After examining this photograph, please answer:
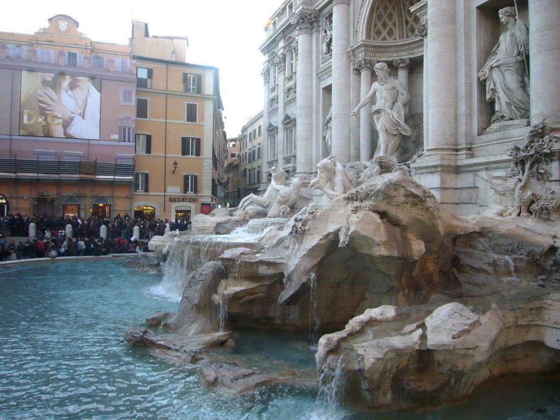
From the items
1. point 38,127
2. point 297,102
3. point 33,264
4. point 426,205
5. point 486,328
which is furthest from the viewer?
point 38,127

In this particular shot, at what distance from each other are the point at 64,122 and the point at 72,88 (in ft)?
7.39

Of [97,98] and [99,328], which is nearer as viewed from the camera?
[99,328]

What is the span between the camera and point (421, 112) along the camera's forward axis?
15914 millimetres

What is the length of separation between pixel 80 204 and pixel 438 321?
2595cm

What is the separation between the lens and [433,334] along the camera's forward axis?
480cm

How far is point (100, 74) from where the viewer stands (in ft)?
91.0

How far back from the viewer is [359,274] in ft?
23.9

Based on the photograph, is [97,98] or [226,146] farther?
[226,146]

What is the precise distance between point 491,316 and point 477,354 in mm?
604

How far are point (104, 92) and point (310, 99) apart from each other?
14.7m

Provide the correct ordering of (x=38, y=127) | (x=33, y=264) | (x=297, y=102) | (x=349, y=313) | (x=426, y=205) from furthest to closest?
1. (x=38, y=127)
2. (x=297, y=102)
3. (x=33, y=264)
4. (x=349, y=313)
5. (x=426, y=205)

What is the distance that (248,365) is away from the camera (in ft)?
20.1

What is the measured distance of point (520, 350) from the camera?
538 centimetres

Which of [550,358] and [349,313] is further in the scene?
[349,313]

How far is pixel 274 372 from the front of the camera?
19.2 ft

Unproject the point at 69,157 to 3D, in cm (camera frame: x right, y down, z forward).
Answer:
(-1313, -326, 2688)

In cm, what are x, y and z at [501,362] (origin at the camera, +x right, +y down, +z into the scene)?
(272, 188, 530)

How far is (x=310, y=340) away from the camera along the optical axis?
7215 mm

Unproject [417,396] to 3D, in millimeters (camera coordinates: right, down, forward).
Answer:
(1509, 2049, 4723)

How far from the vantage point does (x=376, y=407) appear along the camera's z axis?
469cm

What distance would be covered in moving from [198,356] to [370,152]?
478 inches

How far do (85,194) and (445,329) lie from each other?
25.8 metres
